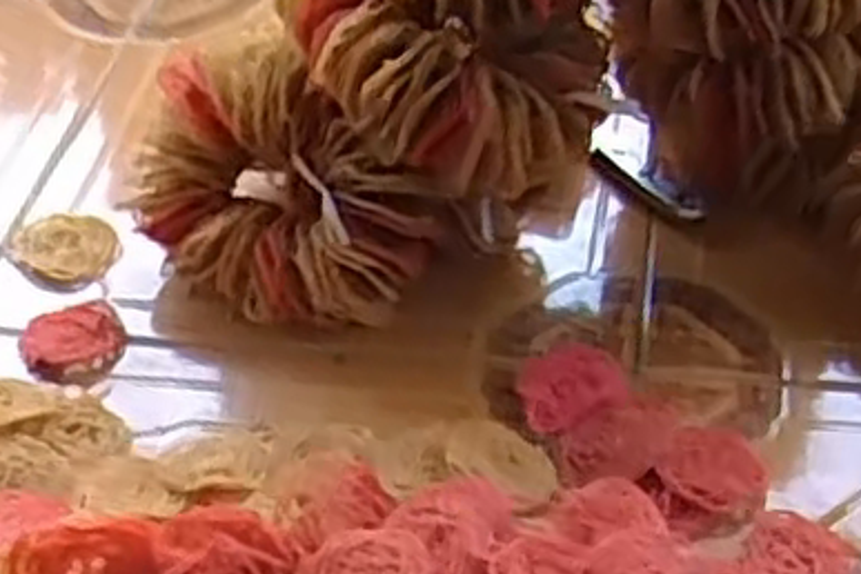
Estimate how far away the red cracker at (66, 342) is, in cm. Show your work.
Edges: (18, 342), (128, 342)
Physical size ~ 6.3 cm
Size in pixels = 128 - 18 = 110 px
Focal length ~ 1380 px
Distance from the camera = focal length * physical size / size in pixels = 1380 * 6.3 / 110 = 79.0 cm
